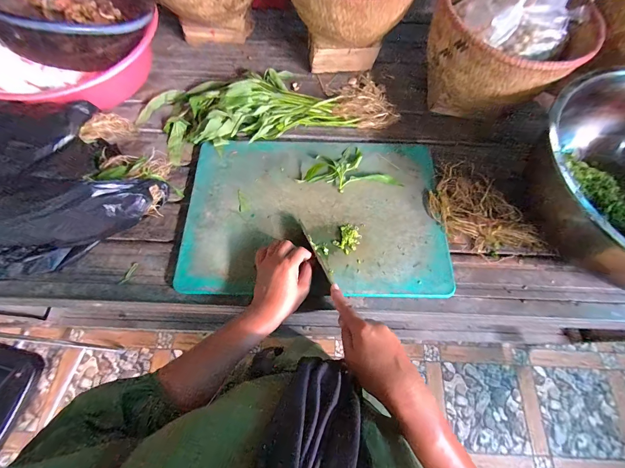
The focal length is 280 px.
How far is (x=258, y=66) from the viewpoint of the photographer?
0.67 metres

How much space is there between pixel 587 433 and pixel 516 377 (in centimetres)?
34.7

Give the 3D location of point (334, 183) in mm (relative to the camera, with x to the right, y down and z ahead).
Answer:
(40, -92, 514)

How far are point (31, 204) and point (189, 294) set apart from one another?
244 mm

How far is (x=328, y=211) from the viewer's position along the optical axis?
19.46 inches

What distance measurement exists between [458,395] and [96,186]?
4.846ft

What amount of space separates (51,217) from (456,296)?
0.62 metres

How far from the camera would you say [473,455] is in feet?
3.83

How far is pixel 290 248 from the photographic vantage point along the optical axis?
0.42 metres

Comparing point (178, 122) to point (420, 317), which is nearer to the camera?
point (178, 122)

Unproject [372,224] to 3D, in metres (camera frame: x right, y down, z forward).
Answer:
(0.104, -0.017, 0.483)

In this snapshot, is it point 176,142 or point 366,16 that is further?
point 176,142

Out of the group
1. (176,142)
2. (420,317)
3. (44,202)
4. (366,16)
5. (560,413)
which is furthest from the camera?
(560,413)

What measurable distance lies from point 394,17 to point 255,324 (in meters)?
0.56

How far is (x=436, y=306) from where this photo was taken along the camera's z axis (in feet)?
1.48

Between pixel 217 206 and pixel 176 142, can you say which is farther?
pixel 176 142

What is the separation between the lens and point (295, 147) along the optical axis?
54.6 cm

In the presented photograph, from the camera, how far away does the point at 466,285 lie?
46.4cm

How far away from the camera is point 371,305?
452 mm

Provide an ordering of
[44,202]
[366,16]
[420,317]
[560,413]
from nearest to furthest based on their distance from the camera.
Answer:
[44,202] → [366,16] → [420,317] → [560,413]

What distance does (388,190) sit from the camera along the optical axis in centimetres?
51.1

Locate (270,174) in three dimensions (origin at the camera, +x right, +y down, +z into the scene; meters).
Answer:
(-0.078, -0.112, 0.523)

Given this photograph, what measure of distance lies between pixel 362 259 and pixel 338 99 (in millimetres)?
341
